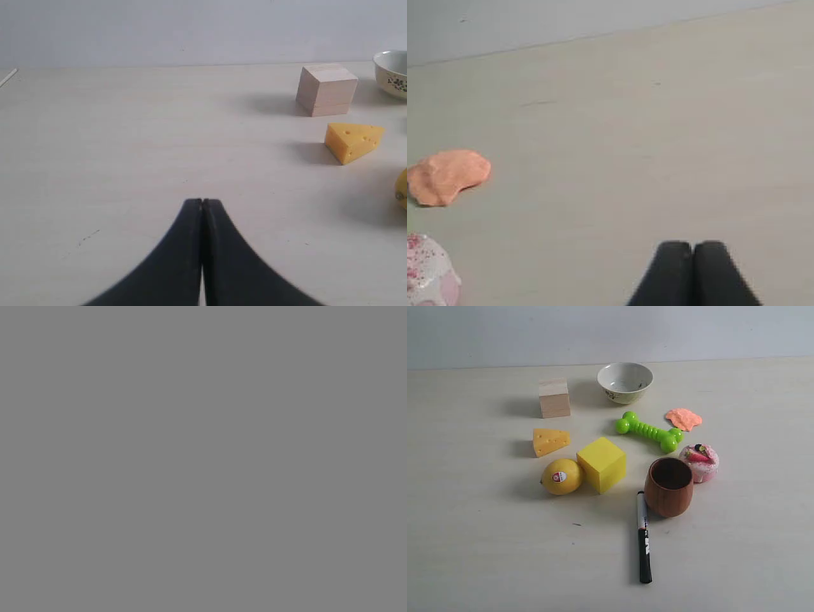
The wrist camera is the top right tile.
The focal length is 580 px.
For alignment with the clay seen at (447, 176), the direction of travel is left.
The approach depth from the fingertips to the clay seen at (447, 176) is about 319 millimetres.
